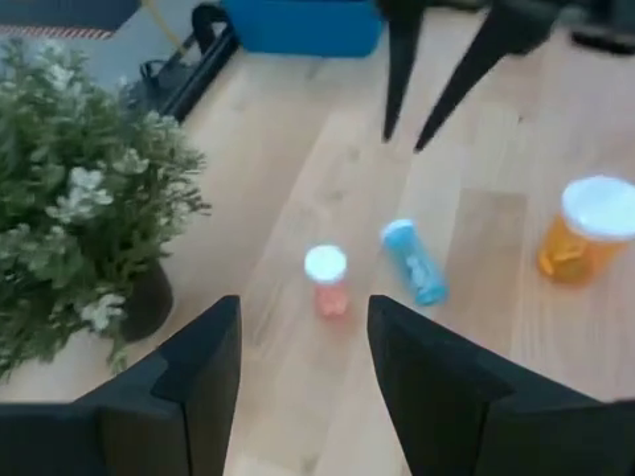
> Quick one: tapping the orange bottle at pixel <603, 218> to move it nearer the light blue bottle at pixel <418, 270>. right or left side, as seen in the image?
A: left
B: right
B
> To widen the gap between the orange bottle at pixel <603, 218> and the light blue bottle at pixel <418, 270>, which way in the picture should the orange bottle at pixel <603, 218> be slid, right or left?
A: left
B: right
B
